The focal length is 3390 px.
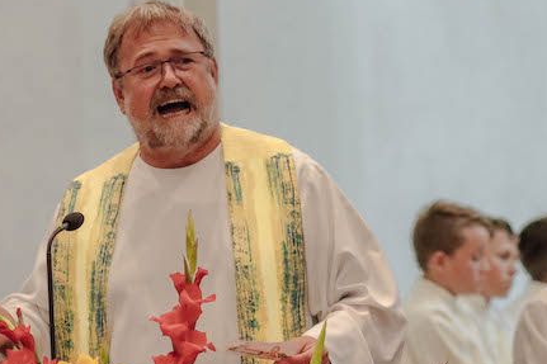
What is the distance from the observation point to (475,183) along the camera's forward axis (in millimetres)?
19985

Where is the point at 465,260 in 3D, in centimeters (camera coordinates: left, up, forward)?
(-90, -37, 1601)

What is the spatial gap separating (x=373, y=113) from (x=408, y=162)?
0.78m

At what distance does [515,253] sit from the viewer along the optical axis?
55.3 ft

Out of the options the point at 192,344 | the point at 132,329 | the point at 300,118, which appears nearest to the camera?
the point at 192,344

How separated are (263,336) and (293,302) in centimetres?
17

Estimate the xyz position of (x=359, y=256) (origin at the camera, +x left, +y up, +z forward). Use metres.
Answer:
(-0.22, -0.19, 8.48)

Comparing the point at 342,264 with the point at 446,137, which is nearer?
the point at 342,264

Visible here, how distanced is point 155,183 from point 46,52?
4.19m

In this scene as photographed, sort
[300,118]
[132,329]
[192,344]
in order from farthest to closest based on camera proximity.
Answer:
[300,118]
[132,329]
[192,344]

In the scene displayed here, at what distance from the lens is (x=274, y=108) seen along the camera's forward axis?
50.8ft

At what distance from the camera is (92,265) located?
862 cm

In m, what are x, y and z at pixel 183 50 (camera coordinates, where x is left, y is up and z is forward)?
(0.22, 0.32, 8.28)

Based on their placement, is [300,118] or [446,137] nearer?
[300,118]

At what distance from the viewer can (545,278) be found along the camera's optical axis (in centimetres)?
1690

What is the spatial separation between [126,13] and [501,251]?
822cm

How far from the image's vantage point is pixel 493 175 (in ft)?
67.2

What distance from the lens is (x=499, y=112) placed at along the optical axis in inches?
821

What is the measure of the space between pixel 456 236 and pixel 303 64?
1.09 m

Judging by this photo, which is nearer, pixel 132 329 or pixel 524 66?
pixel 132 329

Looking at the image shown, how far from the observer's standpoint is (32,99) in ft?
42.2

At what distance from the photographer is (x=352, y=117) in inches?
667

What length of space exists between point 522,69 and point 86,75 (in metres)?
8.60
